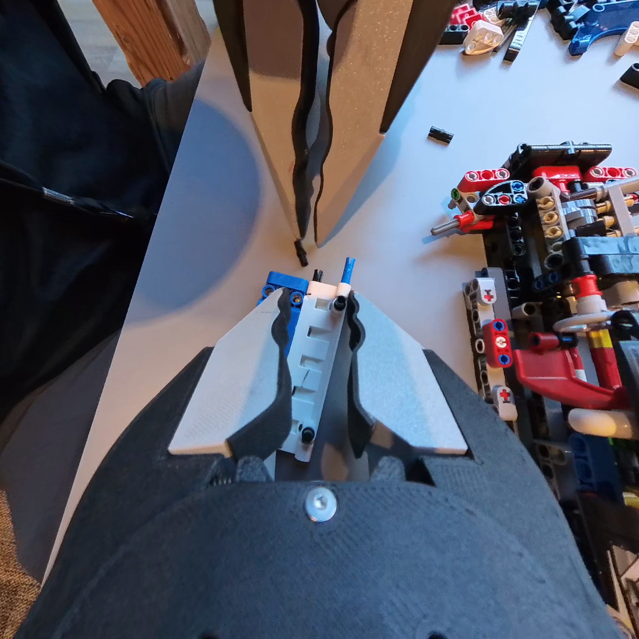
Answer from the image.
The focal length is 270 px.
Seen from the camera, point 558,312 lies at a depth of 12.2 cm.
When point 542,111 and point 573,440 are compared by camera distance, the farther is point 542,111.
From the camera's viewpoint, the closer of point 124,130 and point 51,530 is point 51,530.
